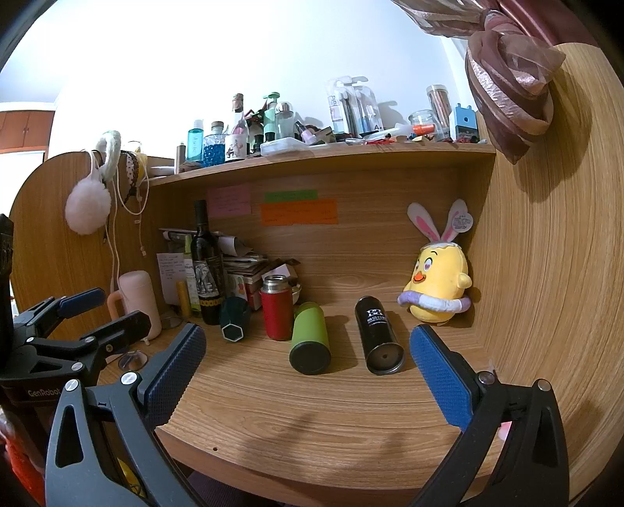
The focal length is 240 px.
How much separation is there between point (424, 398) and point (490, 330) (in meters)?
0.19

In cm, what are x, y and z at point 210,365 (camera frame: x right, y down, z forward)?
(-17.6, 19.3, 38.0)

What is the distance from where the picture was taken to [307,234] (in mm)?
632

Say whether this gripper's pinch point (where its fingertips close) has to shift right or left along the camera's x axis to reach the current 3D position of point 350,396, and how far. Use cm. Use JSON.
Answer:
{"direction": "right", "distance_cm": 6.1}

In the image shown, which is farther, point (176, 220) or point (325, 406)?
point (176, 220)

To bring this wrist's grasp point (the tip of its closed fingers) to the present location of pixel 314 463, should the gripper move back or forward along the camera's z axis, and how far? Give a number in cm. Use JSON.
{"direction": "forward", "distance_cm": 6.4}

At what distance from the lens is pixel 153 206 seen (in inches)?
21.36

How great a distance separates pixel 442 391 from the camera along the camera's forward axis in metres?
0.07

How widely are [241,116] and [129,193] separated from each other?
319 millimetres

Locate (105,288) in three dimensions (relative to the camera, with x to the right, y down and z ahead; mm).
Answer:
(-457, 67, 399)

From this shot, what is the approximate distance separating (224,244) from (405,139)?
1.493ft

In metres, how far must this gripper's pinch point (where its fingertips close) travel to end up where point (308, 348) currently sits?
0.24

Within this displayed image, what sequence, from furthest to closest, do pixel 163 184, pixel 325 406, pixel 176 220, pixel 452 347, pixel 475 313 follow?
1. pixel 176 220
2. pixel 163 184
3. pixel 475 313
4. pixel 452 347
5. pixel 325 406

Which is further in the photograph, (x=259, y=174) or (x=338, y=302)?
(x=338, y=302)

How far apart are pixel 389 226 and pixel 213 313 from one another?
18.83 inches

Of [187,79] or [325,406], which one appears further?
[187,79]

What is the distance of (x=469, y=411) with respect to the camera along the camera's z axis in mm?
53

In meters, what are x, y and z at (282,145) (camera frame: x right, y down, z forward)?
(-0.040, -0.182, 0.356)

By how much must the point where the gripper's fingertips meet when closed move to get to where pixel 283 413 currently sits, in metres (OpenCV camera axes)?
(-0.034, 0.173, 0.146)

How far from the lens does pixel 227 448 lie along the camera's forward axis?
0.21m

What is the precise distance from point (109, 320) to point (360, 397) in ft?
1.70

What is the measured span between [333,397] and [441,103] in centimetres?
62.4

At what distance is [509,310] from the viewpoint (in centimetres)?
27.1

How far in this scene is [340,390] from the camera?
317 millimetres

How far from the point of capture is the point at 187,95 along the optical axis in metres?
0.64

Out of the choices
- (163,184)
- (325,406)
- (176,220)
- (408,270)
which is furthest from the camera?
(176,220)

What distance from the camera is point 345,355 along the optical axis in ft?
1.34
